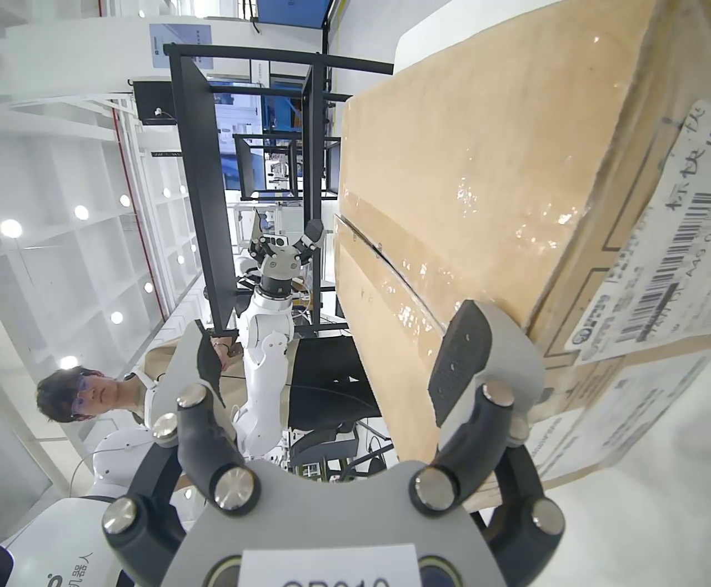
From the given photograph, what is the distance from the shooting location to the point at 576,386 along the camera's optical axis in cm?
10.5

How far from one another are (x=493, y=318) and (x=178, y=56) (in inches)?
33.74

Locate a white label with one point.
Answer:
(639, 312)

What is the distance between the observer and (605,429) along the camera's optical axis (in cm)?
13.8

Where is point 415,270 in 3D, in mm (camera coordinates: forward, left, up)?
(160, -41, 11)

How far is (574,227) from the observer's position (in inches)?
2.70

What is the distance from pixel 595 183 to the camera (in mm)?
62

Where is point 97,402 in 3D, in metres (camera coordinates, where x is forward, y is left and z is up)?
(0.796, 0.776, -0.348)

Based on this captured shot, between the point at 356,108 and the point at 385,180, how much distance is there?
0.369 feet

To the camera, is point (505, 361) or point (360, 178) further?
point (360, 178)

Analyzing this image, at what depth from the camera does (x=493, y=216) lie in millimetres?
95

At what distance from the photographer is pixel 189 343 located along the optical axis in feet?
0.327

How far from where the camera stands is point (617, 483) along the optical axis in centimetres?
18.3

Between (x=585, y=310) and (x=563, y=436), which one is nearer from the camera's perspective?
(x=585, y=310)

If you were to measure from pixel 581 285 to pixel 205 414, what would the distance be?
114 mm

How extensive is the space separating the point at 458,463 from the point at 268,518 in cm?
4.2

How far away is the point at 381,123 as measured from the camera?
0.629 ft
